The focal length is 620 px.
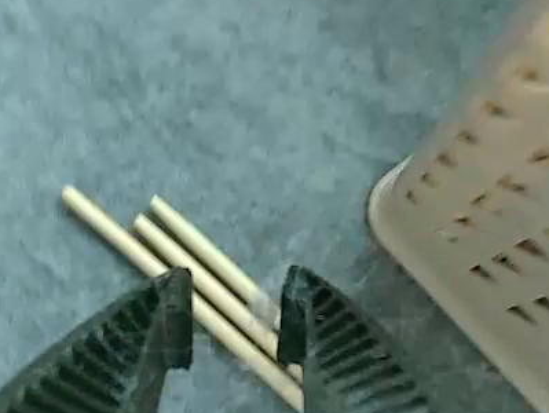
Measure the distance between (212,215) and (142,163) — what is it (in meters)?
0.03

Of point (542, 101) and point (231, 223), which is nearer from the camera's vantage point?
point (542, 101)

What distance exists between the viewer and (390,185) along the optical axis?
0.768 ft

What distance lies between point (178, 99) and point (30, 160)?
6.0cm

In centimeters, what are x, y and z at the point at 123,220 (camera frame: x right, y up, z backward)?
(-5.4, -0.5, -22.1)

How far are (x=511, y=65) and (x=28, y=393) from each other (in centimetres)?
11.1

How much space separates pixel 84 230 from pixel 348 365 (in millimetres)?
143

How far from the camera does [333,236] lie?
230 mm

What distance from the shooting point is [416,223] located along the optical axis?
0.21 m

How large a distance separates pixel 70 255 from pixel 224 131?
7.4cm

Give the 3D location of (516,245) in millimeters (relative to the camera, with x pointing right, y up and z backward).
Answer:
(64, -10, -171)

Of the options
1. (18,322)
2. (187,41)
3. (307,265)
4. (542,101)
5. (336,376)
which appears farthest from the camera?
(187,41)

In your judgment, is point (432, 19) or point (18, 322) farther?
point (432, 19)

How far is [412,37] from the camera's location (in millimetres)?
267

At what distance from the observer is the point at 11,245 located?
0.21 metres

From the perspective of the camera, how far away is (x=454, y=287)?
0.707 feet

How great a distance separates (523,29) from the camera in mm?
125

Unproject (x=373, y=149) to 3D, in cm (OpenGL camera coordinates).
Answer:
(3.9, 2.2, -24.5)

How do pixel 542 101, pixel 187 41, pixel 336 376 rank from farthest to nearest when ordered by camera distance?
pixel 187 41, pixel 542 101, pixel 336 376

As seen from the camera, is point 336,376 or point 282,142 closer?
point 336,376

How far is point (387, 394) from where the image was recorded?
0.09 meters

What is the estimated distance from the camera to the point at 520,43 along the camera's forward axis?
0.13m
